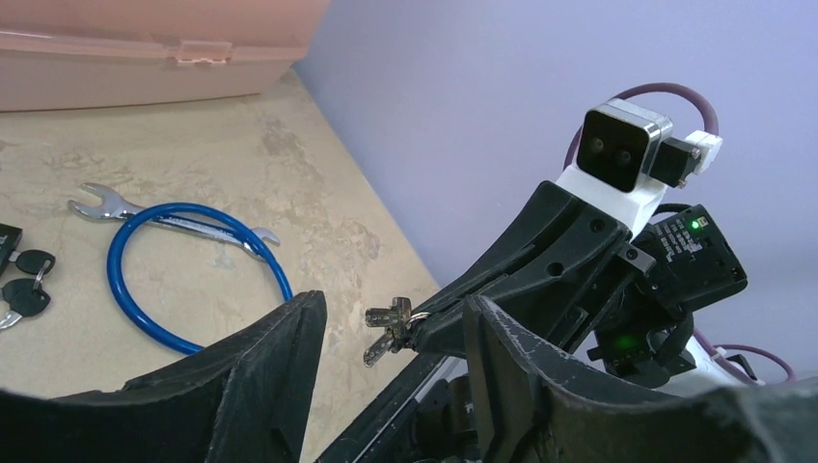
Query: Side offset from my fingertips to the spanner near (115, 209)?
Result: left 31 centimetres
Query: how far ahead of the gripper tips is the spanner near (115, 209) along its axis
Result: 23 centimetres
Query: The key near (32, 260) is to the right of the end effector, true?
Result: no
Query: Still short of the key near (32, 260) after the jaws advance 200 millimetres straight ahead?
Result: no
